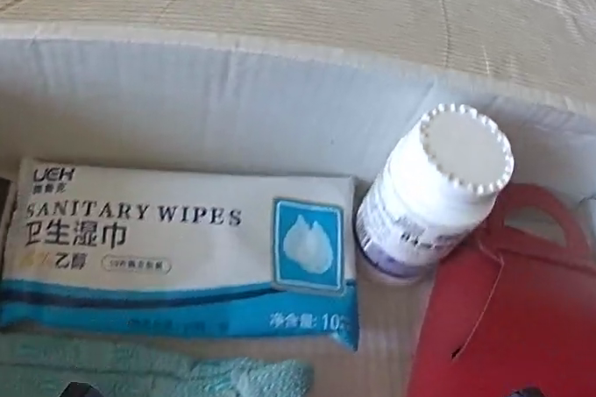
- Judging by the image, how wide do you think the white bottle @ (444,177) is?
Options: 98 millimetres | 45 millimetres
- 45 millimetres
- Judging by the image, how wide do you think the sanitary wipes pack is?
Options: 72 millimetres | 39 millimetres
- 72 millimetres
